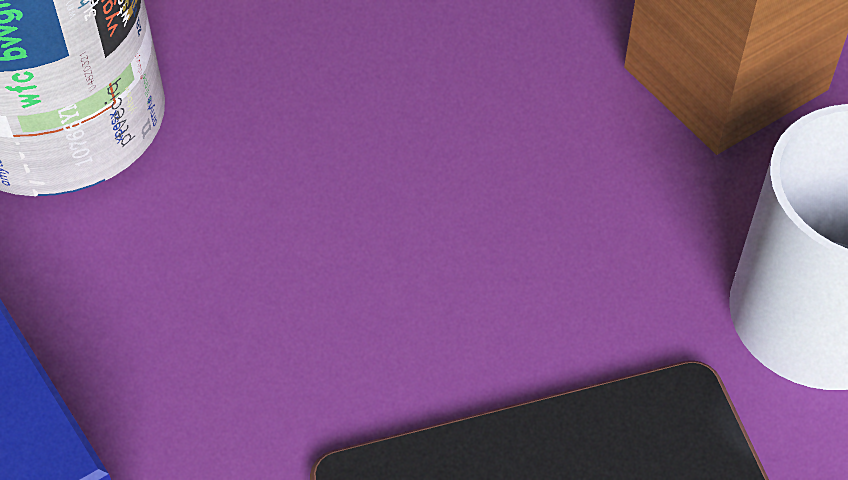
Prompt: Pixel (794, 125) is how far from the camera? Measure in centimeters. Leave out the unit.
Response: 47.1

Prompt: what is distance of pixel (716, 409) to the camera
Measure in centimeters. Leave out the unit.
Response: 48.6

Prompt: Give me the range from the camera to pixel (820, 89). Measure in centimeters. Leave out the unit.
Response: 57.6

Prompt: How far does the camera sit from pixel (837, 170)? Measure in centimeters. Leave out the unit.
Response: 50.1

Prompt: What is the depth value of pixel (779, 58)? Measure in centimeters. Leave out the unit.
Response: 53.4

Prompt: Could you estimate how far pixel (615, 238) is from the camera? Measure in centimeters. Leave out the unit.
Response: 53.9

